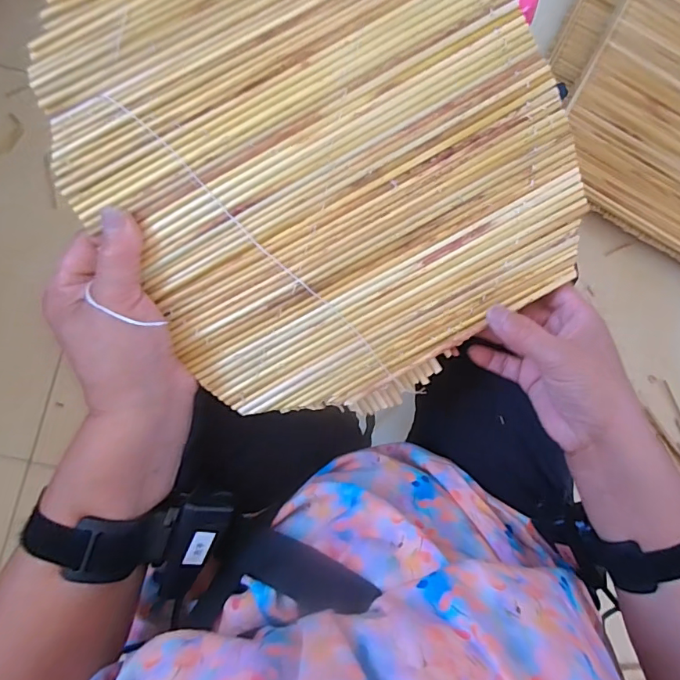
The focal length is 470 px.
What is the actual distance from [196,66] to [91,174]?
0.275 feet

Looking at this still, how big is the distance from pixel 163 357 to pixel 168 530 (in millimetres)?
110

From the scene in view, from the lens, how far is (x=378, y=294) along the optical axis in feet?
0.983

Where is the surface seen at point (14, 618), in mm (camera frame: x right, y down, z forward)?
(-166, 147, 288)

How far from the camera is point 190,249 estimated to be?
297 millimetres

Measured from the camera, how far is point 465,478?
36.3cm

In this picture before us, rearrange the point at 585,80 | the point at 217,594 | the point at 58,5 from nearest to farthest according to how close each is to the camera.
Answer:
the point at 58,5
the point at 217,594
the point at 585,80

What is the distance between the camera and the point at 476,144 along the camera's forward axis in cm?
27.8

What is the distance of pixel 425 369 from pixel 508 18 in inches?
8.79

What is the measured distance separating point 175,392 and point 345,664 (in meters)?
0.172

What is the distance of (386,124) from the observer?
0.918 feet

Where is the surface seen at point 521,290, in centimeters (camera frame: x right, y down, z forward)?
(12.1, -3.3, 29.2)

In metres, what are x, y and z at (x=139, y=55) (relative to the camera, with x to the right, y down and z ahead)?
(-0.105, -0.157, 0.276)

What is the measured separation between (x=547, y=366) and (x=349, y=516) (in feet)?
0.536

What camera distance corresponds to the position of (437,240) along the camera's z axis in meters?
0.291

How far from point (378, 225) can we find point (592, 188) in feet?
1.794

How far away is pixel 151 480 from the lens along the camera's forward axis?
30.5 cm

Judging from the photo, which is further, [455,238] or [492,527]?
[492,527]

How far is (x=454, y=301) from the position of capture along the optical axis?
298 millimetres

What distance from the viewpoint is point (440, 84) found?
0.898ft

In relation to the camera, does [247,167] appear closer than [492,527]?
Yes

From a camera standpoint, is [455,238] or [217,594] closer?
[455,238]

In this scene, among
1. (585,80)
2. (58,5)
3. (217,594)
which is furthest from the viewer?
(585,80)
